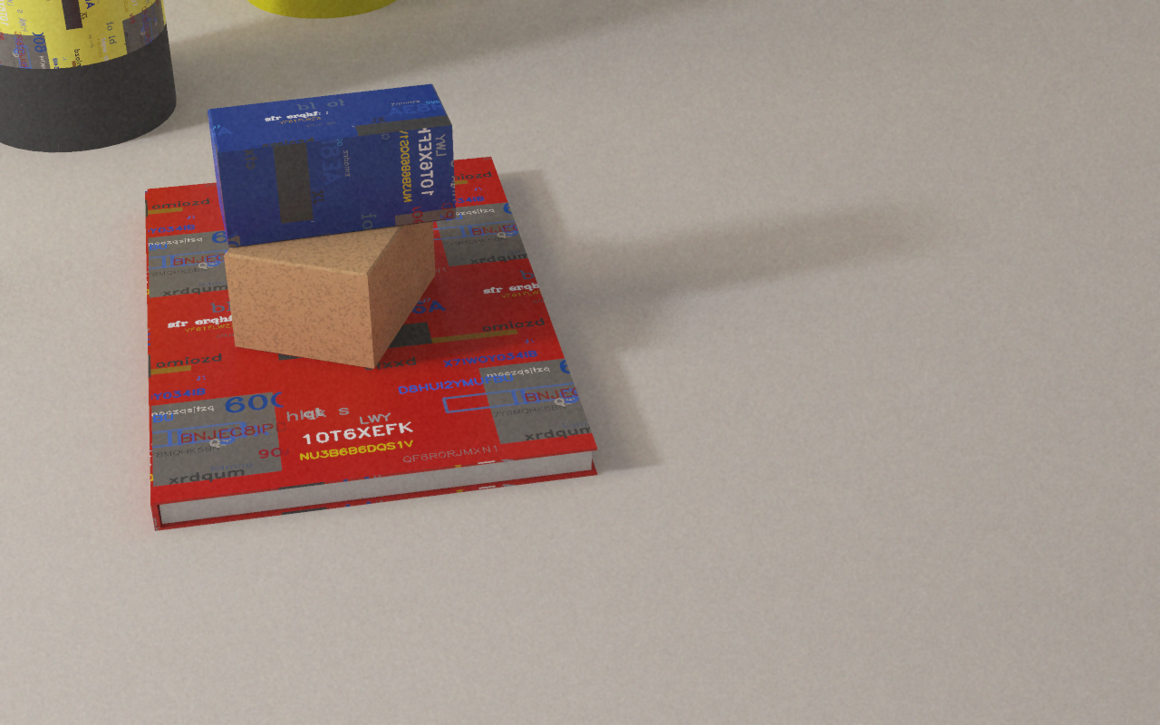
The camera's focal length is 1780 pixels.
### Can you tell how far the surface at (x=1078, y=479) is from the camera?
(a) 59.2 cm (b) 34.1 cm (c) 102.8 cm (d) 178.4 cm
(a)

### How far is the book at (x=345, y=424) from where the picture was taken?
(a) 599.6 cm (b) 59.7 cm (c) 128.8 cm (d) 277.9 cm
(b)

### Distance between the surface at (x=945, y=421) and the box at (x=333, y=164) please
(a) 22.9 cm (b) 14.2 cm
(a)

